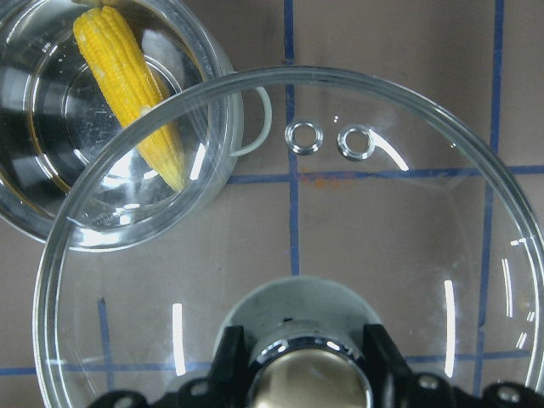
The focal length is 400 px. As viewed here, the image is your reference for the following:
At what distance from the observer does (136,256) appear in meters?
0.418

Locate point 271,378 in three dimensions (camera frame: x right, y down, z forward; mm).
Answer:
(-1, 57, 128)

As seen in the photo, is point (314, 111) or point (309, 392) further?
point (314, 111)

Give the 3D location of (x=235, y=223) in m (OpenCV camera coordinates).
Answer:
(-0.047, 0.024, 0.478)

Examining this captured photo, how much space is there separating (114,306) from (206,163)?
18.9 centimetres

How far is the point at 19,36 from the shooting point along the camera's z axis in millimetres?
347

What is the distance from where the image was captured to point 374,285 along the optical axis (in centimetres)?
48.1

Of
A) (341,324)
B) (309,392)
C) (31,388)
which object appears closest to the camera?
(309,392)

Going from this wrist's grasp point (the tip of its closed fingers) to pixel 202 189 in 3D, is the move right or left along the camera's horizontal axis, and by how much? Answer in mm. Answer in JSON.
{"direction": "left", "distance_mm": 71}

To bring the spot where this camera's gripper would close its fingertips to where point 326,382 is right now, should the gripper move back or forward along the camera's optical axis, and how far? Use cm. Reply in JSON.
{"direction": "back", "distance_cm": 3.2}

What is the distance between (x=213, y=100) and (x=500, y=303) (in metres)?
0.478

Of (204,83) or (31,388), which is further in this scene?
(31,388)

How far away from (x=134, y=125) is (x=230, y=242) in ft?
1.014

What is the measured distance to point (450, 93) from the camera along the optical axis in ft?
1.481

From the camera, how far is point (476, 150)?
0.610 ft

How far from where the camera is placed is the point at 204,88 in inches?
7.16

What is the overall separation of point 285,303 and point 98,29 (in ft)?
1.044

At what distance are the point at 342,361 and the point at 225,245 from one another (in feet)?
1.171

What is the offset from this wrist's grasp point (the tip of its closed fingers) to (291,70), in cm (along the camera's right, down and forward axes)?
(-0.3, -12.0, 2.3)

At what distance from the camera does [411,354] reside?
482 millimetres

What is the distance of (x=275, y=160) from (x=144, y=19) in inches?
7.78

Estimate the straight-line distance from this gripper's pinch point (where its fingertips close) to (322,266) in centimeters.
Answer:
32.9

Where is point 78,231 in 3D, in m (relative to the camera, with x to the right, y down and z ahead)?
(-0.094, 0.013, 0.190)

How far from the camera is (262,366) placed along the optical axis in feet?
0.427

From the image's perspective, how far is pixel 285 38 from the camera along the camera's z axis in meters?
0.443

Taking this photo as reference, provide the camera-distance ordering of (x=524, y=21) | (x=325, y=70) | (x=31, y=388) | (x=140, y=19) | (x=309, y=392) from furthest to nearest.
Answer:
1. (x=31, y=388)
2. (x=524, y=21)
3. (x=140, y=19)
4. (x=325, y=70)
5. (x=309, y=392)
